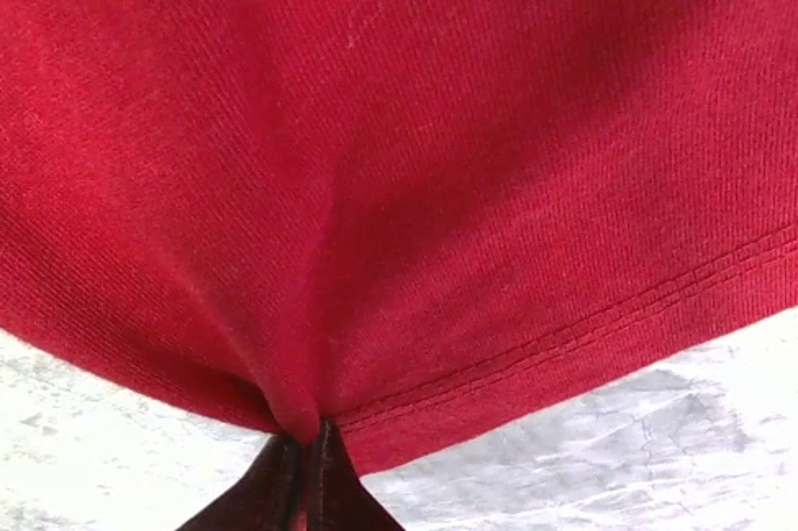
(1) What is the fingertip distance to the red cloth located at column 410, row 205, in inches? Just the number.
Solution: 2.6
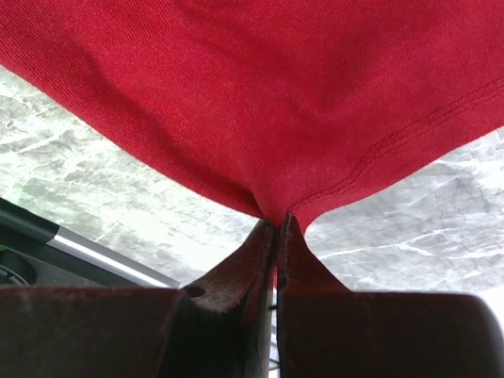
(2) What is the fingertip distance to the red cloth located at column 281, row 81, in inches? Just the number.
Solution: 2.2
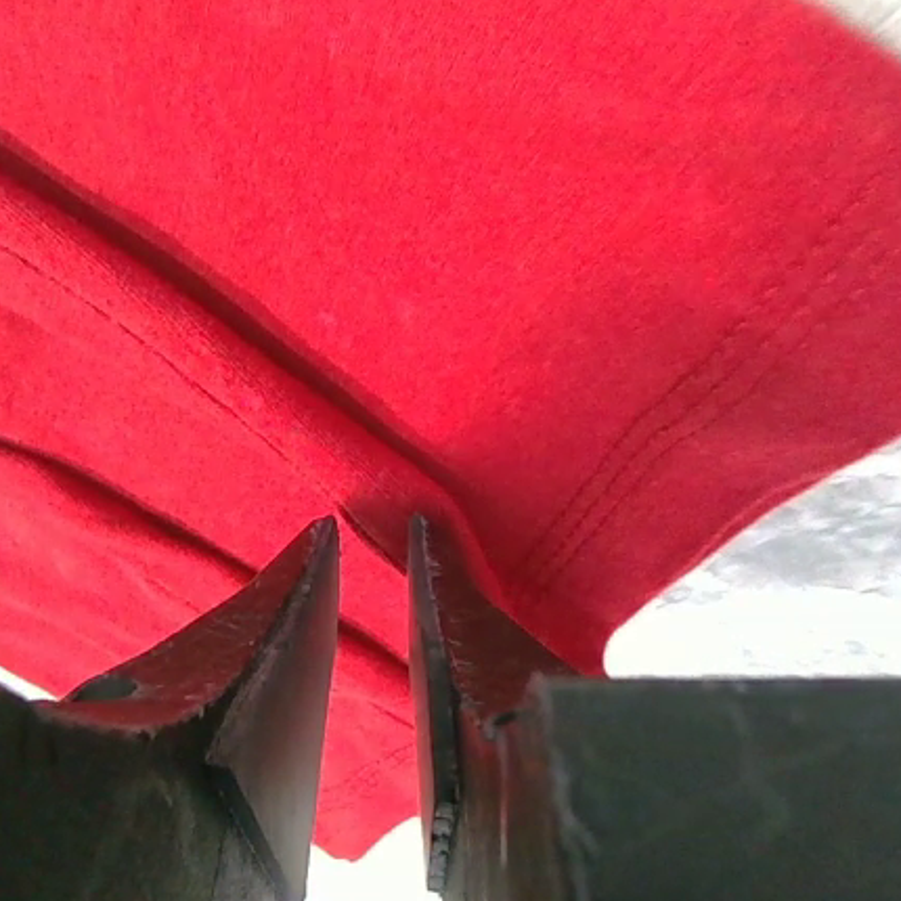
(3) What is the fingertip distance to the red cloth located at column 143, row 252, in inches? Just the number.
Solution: 2.5
